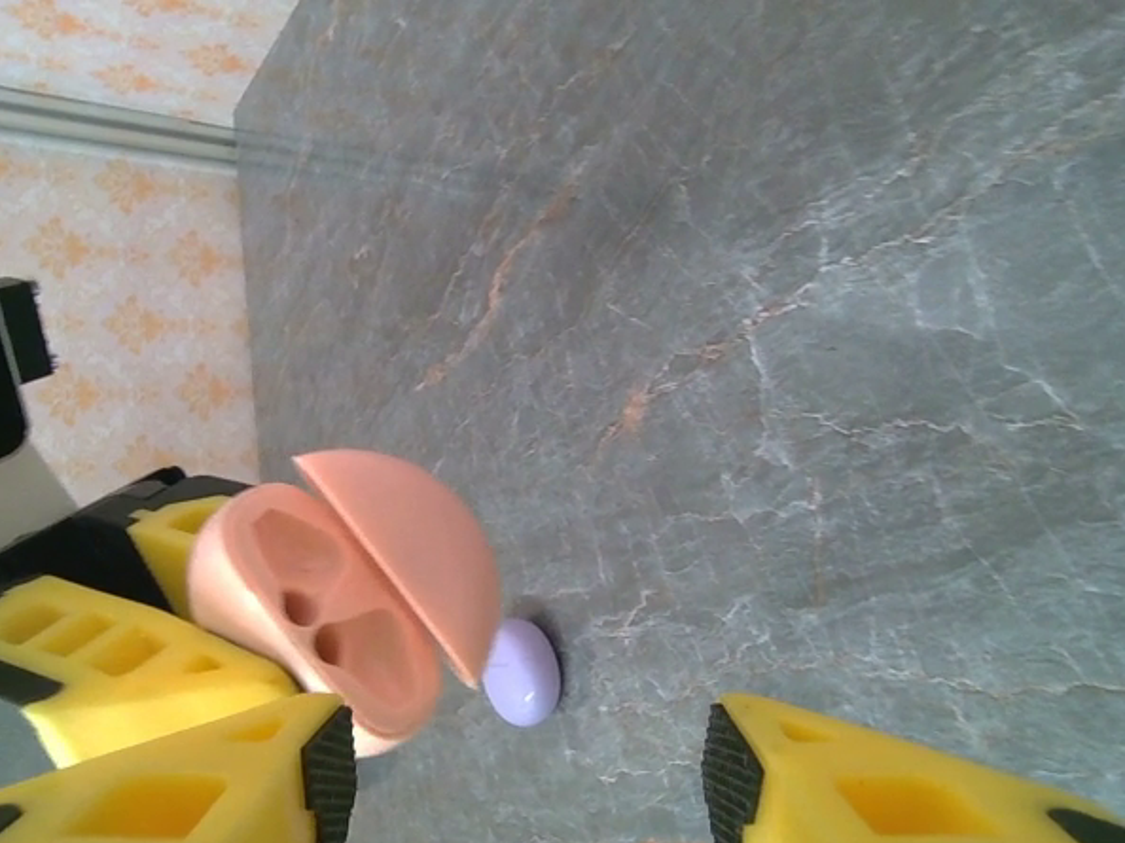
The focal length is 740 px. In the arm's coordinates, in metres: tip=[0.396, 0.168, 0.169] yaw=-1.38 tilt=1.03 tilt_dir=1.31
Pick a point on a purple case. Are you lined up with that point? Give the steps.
Purple case: at (521, 673)
Where the gripper would land if it went straight down: (1050, 572)
Gap right in the picture ≈ -0.198 m
Gap up in the picture ≈ -0.082 m
Picture right, in the arm's axes = (cos(yaw), sin(yaw)) = (cos(-1.38), sin(-1.38)) = (0.190, -0.982)
Picture up, in the arm's axes = (-sin(yaw), cos(yaw)) = (0.982, 0.190)
Move = gap right · picture right + gap up · picture up = -0.198 · (0.190, -0.982) + (-0.082) · (0.982, 0.190) = (-0.118, 0.179) m
Target = tip + move = (0.396, 0.168) + (-0.118, 0.179) = (0.278, 0.347) m
Length of the move = √((-0.118)² + 0.179²) = 0.214 m
Lined up (within 0.02 m)? 0.214 ≥ 0.02, so no
